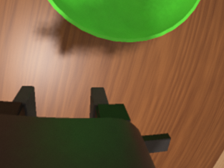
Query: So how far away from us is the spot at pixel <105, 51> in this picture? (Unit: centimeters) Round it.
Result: The camera is 24 centimeters from the spot at pixel <105, 51>.
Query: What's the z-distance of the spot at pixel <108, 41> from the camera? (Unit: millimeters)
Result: The spot at pixel <108, 41> sits about 235 millimeters away.
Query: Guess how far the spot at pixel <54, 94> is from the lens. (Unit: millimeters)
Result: I'd say 248 millimeters.
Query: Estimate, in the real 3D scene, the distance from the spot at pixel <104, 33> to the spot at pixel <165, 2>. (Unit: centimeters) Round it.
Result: Around 8 centimeters.
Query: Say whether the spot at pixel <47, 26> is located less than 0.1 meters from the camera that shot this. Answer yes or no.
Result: no
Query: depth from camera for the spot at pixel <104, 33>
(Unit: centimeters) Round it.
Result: It's about 18 centimeters away.
